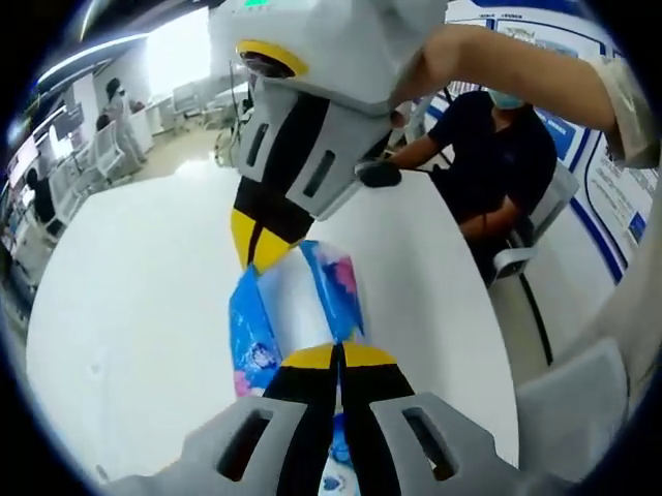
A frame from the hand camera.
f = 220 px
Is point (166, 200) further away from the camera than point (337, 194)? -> Yep.
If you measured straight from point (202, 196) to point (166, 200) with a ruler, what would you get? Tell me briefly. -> The real-world distance between point (202, 196) and point (166, 200) is approximately 104 millimeters.
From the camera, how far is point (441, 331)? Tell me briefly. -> From where the picture was taken, point (441, 331) is about 231 millimeters away.
